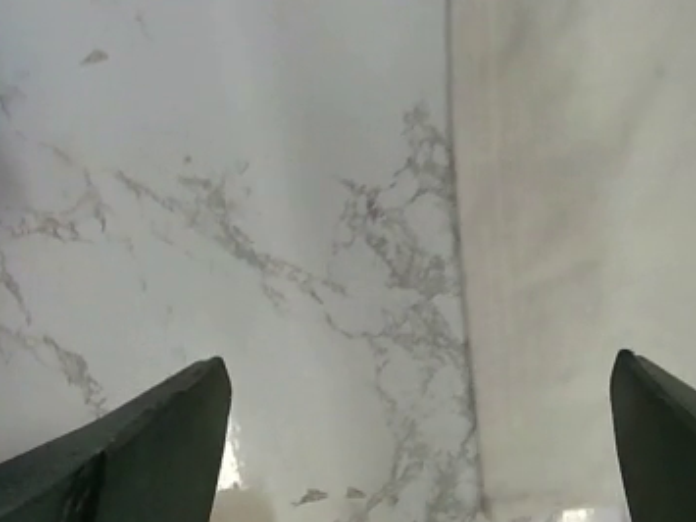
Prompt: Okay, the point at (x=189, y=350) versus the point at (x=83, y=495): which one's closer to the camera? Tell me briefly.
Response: The nearer one is the point at (x=83, y=495).

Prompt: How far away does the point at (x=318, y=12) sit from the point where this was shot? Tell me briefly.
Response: It's about 36.9 cm away.

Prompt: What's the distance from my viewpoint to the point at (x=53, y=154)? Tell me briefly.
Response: Around 36.4 cm.

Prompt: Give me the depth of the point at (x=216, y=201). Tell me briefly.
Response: Approximately 36.7 cm.

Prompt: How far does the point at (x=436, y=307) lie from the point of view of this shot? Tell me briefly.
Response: It's about 37.0 cm away.

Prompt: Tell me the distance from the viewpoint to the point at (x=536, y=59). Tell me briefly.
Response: The depth is 37.3 cm.

